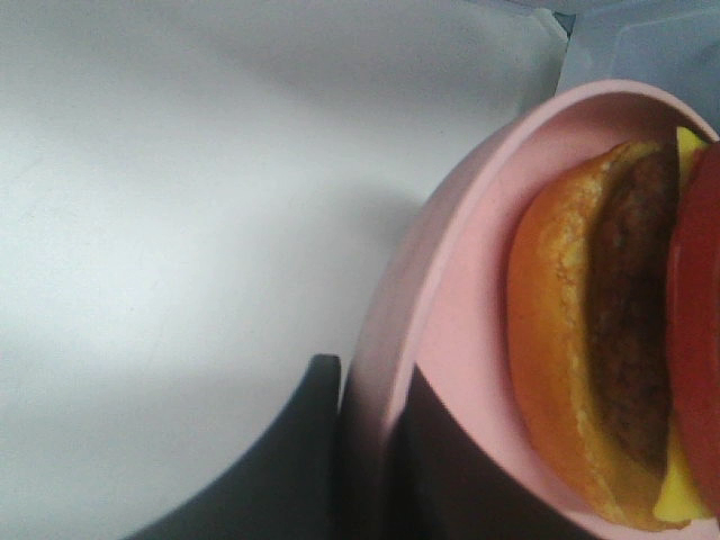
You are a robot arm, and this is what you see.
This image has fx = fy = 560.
(1) distance camera the point at column 671, row 195
I need it in centimeters. Number only.
Solution: 12.2
(2) distance camera the point at column 574, row 77
I need it in centimeters. Number only.
Solution: 29.8
(3) distance camera the point at column 74, row 486
I need it in centimeters. Number only.
Solution: 17.3
(4) distance camera the point at column 182, row 253
I need it in centimeters. Number only.
Solution: 19.6
